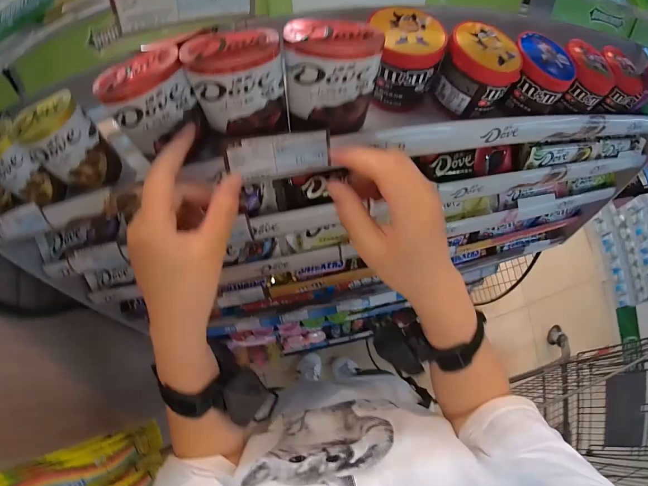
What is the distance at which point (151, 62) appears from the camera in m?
0.160

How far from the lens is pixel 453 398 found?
0.326m

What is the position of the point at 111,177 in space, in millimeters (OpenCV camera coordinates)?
(-168, -50, 230)

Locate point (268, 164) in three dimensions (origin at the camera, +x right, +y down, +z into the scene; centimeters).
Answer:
(-4.2, -5.8, 24.9)

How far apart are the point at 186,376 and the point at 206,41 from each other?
23.3 cm

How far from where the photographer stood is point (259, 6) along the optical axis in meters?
0.153

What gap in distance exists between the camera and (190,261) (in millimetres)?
201

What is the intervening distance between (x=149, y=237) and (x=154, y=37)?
12.0 centimetres

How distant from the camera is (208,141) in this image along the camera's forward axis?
25.8cm

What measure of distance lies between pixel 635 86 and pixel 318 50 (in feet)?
1.198

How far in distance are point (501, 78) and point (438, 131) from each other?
7.2 centimetres

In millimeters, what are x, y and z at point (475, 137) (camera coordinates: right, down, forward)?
(131, -91, 267)

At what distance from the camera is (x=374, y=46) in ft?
0.576

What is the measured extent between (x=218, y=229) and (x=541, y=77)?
28.4 centimetres

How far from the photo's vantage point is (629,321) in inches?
48.55

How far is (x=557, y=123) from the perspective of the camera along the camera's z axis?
0.876ft

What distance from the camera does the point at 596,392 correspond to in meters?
0.824

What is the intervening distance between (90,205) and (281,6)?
0.211 m
